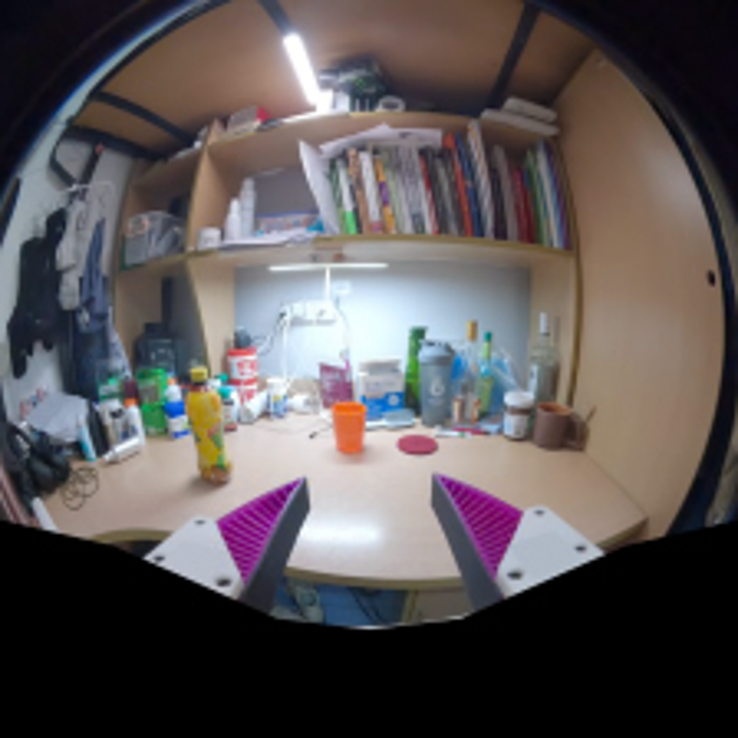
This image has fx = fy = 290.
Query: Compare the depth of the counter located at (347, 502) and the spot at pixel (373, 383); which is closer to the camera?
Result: Looks like the counter located at (347, 502).
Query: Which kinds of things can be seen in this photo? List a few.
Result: Books, bottles, a cup, a mug, a desk, shelves
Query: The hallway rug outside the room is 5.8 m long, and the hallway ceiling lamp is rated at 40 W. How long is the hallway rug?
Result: 5.8 m long
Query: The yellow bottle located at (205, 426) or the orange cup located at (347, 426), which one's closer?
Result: The yellow bottle, it seems.
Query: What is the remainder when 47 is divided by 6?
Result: The remainder is 5, because 6 times 7 is 42 and 47 minus 42 is 5.
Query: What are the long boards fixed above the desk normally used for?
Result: They are shelves, used for storing and displaying things such as books.
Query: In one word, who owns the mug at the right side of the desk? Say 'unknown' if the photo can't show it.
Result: Unknown
